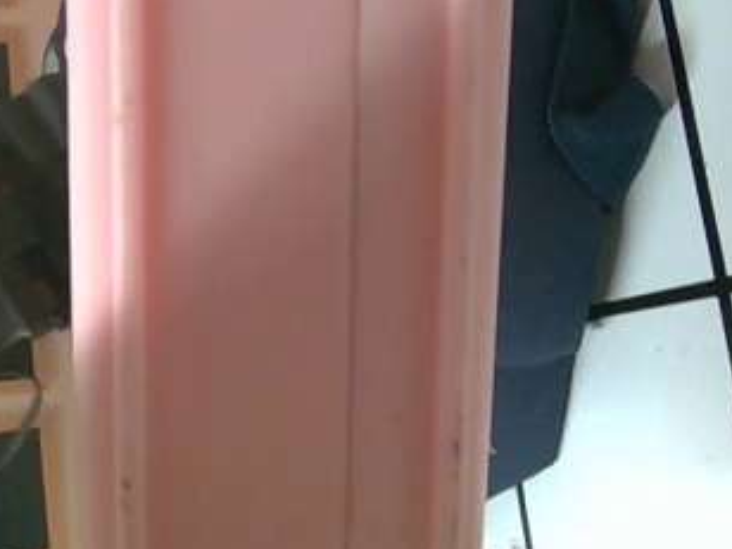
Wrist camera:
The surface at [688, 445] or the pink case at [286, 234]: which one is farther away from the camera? surface at [688, 445]
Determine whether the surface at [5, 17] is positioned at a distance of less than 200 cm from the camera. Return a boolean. true
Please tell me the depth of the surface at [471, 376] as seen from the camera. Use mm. 63
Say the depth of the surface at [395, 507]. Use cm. 6.3
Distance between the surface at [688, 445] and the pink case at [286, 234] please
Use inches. 8.1
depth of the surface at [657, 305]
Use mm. 247
